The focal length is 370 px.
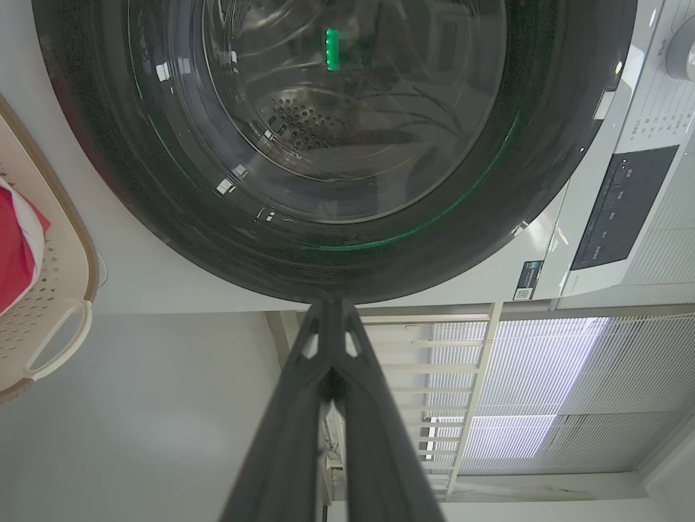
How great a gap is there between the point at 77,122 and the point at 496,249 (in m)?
0.421

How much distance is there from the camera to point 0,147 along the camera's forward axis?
337 mm

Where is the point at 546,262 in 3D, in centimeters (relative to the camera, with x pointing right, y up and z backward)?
(24.3, -0.2, -45.1)

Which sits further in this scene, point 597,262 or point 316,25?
point 597,262

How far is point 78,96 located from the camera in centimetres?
29.6

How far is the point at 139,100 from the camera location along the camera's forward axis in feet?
1.016

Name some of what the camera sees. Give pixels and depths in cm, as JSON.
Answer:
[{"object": "door", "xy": [331, 139], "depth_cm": 38.8}]

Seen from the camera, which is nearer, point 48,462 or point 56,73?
point 56,73

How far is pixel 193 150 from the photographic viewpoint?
0.358m

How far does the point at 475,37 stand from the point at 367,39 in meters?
0.098

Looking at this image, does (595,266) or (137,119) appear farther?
(595,266)

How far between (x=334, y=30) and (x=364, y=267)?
0.238 m

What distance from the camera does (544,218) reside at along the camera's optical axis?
411 mm

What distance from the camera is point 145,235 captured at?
1.413ft

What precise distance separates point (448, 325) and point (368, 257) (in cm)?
136.2

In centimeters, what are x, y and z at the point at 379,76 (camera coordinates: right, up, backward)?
(3.2, 18.3, -35.2)

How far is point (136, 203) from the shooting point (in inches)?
13.85

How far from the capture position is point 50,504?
492mm
